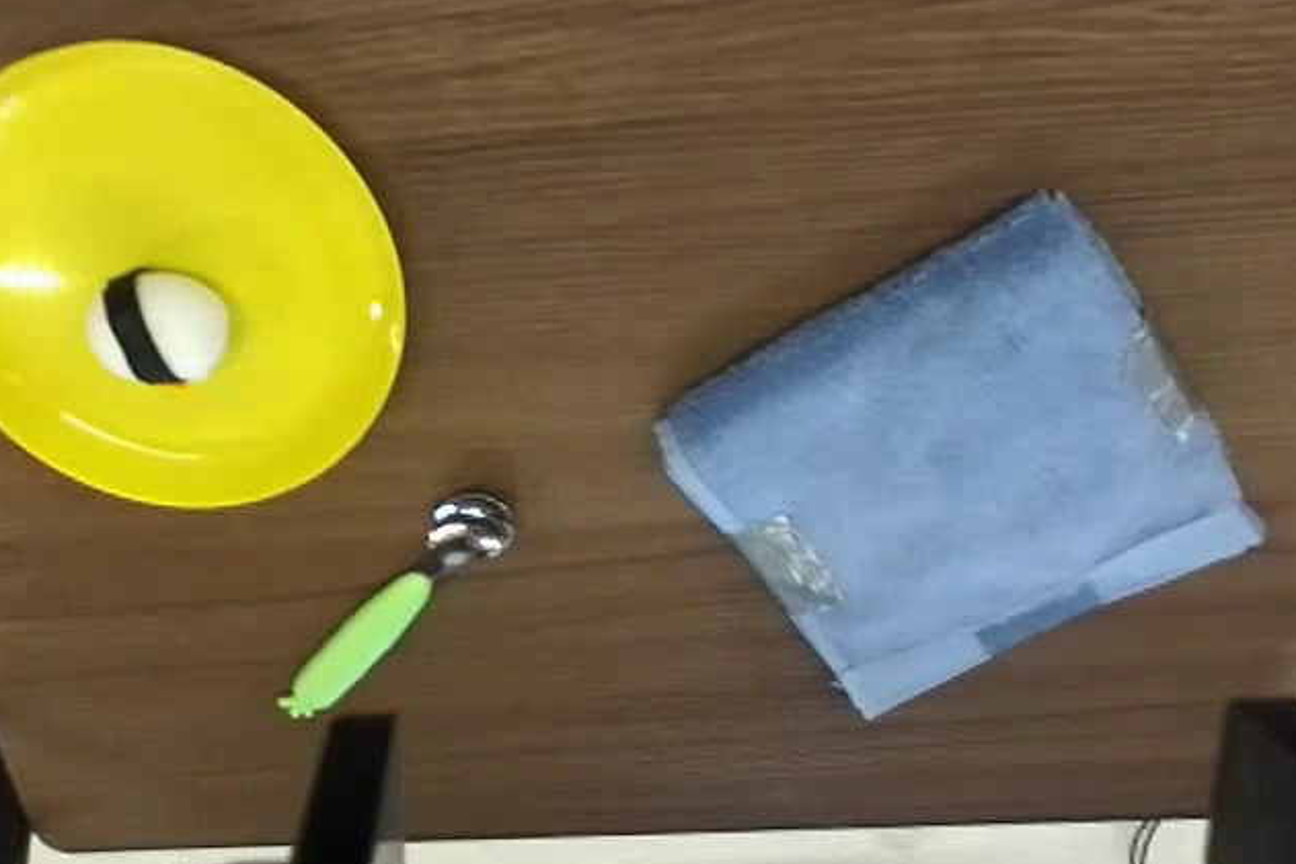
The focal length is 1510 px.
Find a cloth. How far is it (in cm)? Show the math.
Pixel: (966, 438)
Endpoints: (764, 582), (1166, 358)
Span in pixels = √((1166 - 764)² + (582 - 358)²) = 460 px
Actual span ≈ 17.6 cm
Distance from the camera = focal length · actual span / span in pixels = 1510 · 17.6 / 460 = 57.8 cm
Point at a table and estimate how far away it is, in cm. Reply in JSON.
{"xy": [574, 29], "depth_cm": 52.2}
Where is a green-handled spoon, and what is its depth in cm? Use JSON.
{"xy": [364, 643], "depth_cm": 67.6}
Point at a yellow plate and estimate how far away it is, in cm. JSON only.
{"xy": [163, 438], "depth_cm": 62.7}
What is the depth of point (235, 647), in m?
0.699
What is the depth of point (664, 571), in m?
0.651
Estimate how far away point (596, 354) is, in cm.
59.3
